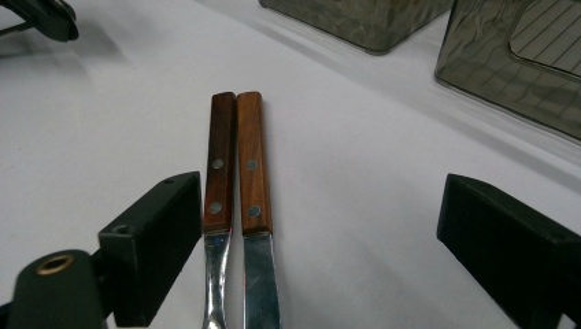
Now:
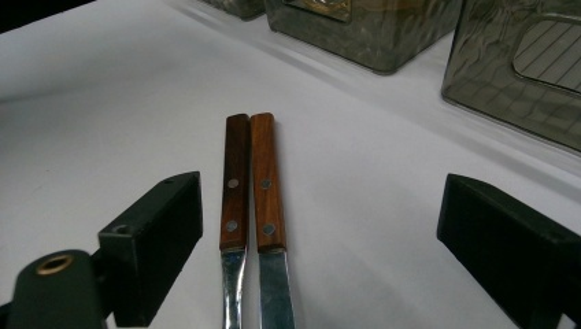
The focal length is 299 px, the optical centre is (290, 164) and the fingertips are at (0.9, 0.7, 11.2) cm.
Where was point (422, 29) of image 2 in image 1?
[417, 8]
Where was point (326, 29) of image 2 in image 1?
[318, 6]
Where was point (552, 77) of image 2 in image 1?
[549, 58]
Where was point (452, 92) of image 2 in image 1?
[446, 74]
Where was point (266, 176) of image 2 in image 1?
[252, 157]
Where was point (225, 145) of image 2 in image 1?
[210, 125]
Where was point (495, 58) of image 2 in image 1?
[492, 38]
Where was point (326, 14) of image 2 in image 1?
out of view
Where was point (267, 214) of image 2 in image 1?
[253, 196]
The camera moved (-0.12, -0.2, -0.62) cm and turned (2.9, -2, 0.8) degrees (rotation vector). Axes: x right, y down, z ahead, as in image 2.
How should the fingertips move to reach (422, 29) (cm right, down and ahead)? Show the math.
Same point in image 1: (417, 8)
Lens distortion: small
With the camera's turn undone = (417, 8) rotated by (-2.9, 2, -0.8) degrees = (424, 23)
Parallax in y = 23 - 29 = -6 px, too small to triangulate
Estimated depth ≈ 21.6 cm
Right of the camera ≈ 9.7 cm
Down from the camera ≈ -9.9 cm
From the fingertips = (right, down, depth) - fingertips = (9.7, -9.9, 21.6) - (0.9, 0.7, 11.2) = (8.8, -10.6, 10.4) cm
Between the fingers? no
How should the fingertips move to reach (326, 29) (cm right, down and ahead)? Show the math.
Same point in image 1: (318, 6)
Lens distortion: small
With the camera's turn undone = (318, 6) rotated by (-2.9, 2, -0.8) degrees = (326, 24)
Parallax in y = 24 - 29 = -5 px, too small to triangulate
Estimated depth ≈ 23.8 cm
Right of the camera = (x - centre x) · depth / focal length = (326 - 290) · 23.8 / 299 = 2.9 cm
Down from the camera = (y - centre y) · depth / focal length = (29 - 164) · 23.8 / 299 = -10.7 cm
From the fingertips = (right, down, depth) - fingertips = (2.9, -10.7, 23.8) - (0.9, 0.7, 11.2) = (2.0, -11.4, 12.6) cm
Between the fingers? no
